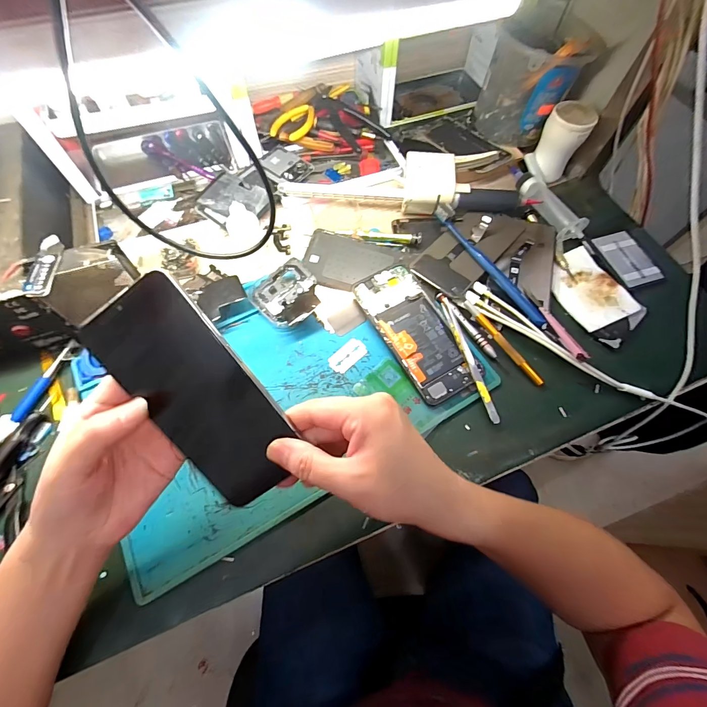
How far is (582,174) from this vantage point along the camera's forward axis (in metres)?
0.486

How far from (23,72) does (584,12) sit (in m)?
0.655

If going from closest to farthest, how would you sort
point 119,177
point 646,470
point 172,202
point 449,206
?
point 449,206, point 172,202, point 119,177, point 646,470

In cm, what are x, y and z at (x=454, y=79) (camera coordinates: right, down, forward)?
(17.6, -47.9, 61.0)

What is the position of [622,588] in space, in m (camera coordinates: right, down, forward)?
(0.195, 0.170, 0.252)

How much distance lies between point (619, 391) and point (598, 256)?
17.9 cm

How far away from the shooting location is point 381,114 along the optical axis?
0.512m

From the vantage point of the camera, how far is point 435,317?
0.383 m

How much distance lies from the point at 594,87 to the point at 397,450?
1.848 feet

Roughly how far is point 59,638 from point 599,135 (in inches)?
28.97

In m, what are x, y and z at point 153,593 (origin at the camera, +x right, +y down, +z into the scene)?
(-0.162, 0.194, 0.282)

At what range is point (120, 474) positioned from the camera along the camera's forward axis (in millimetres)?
246

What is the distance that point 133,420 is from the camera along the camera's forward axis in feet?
0.712

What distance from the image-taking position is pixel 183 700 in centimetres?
82.8

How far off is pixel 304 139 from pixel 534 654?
74.9 cm

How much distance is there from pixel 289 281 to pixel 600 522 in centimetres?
161.2

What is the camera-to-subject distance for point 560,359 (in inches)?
14.27

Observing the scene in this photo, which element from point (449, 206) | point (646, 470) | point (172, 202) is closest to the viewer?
point (449, 206)

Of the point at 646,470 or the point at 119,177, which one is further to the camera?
the point at 646,470

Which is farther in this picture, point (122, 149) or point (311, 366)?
point (122, 149)

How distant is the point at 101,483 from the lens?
22.4 cm

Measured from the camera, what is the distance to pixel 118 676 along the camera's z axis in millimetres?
865
